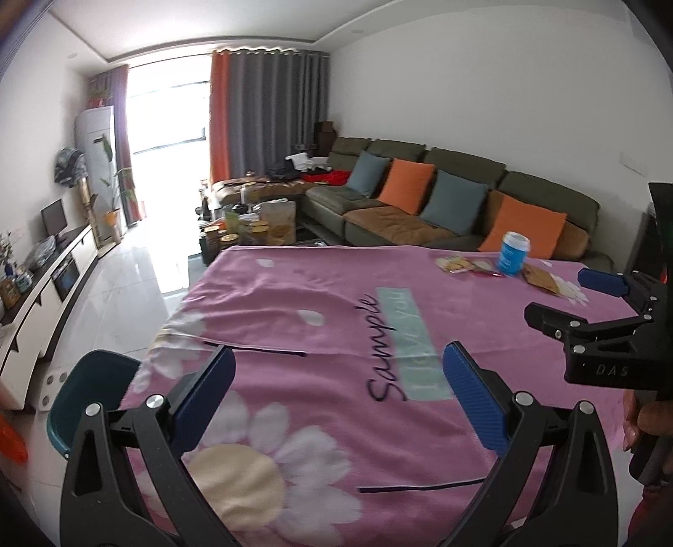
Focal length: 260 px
(1) what is distance of the surface at (220, 131) to the camera
I need it in metres. Format: JSON
Solution: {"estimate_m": 2.859}
(2) Let me check the distance from the surface at (291, 187) to the surface at (413, 303). I need it in metres. Format: JSON
Solution: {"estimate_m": 2.218}
(3) Which is the more distant of the surface at (283, 132) and the surface at (291, 187)? Format: JSON
Solution: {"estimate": "surface at (283, 132)"}
(4) Give me the depth of the surface at (413, 303). I need it in metres. Format: JSON
Solution: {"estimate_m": 0.353}
